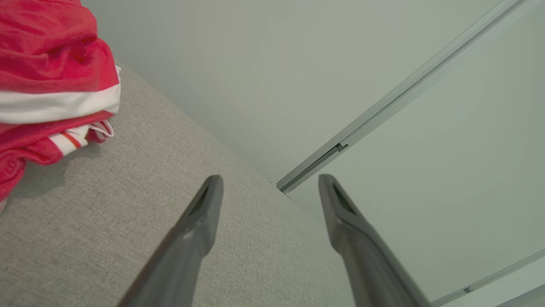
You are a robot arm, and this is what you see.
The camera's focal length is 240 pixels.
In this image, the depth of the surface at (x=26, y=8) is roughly 0.163 m.
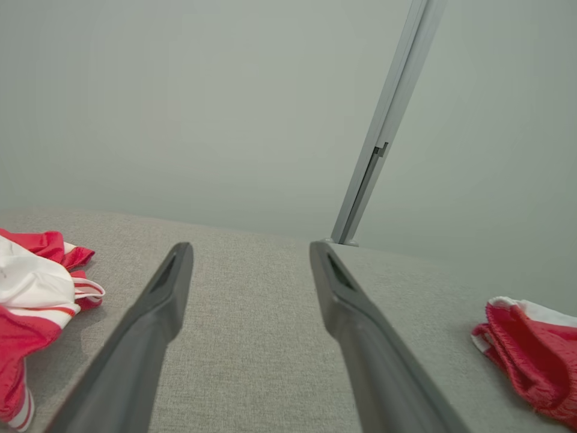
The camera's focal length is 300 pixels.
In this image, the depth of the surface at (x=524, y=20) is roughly 0.611 m.
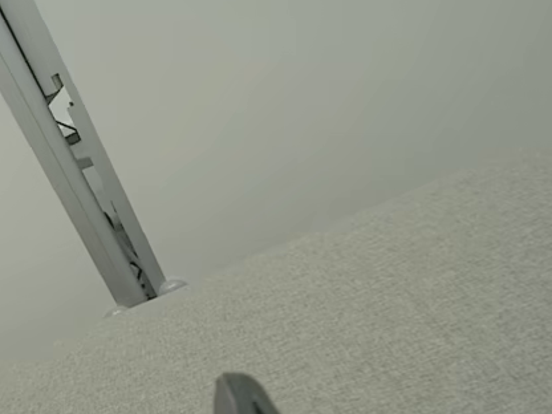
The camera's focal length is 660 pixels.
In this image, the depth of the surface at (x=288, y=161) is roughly 0.720 m.
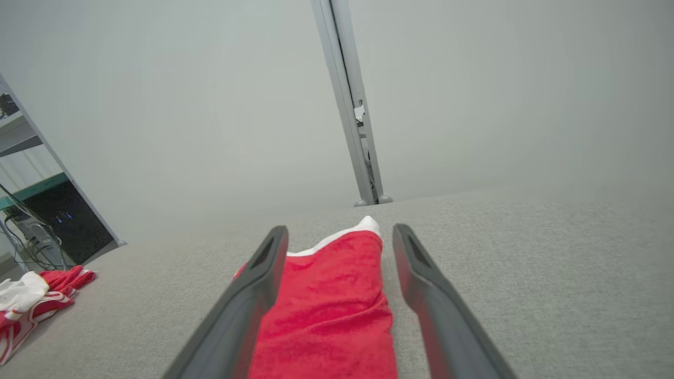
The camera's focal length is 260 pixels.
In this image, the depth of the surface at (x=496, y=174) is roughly 0.626 m.
